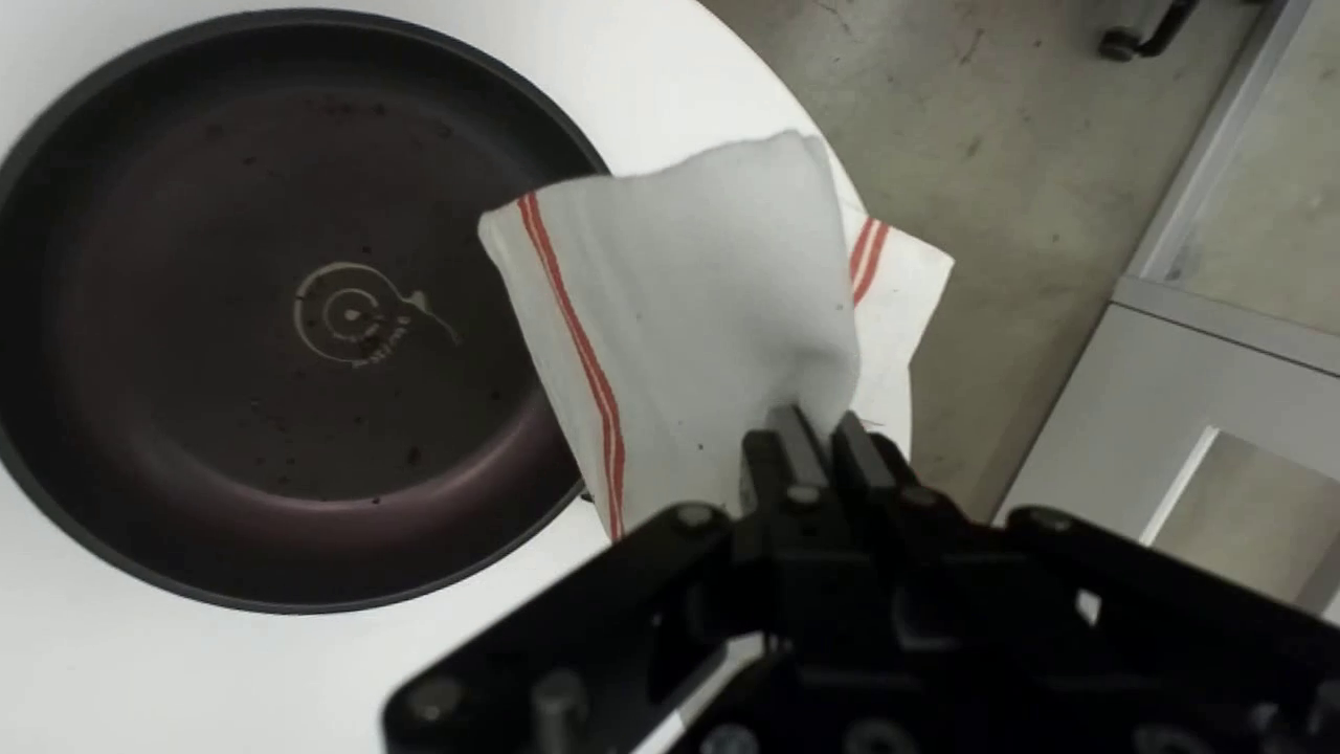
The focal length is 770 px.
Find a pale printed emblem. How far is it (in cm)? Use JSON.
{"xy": [351, 314], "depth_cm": 42.7}
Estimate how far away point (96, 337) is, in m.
0.383
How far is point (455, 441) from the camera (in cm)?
47.7
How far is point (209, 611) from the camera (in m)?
0.463
